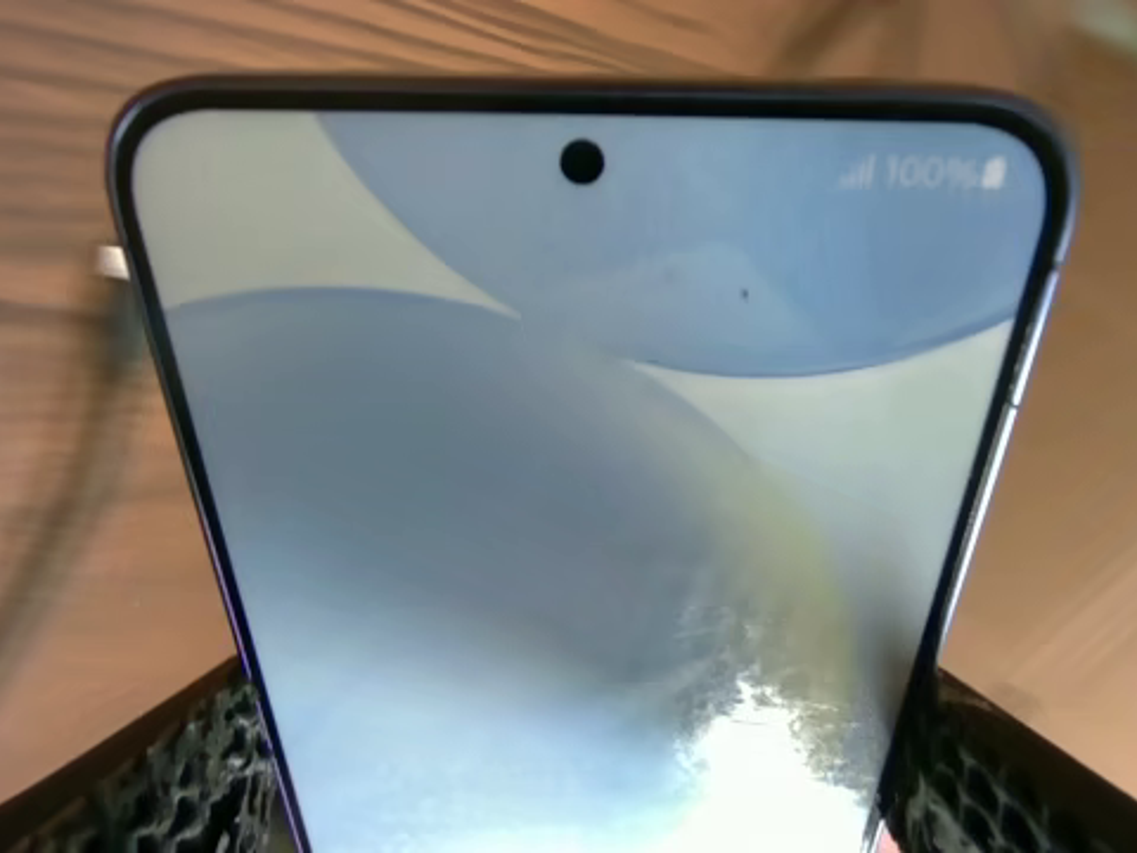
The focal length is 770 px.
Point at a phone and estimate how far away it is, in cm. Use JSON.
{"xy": [593, 332], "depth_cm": 6.7}
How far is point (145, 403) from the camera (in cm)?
20.7
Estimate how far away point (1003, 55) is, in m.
0.695
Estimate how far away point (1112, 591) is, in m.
0.864
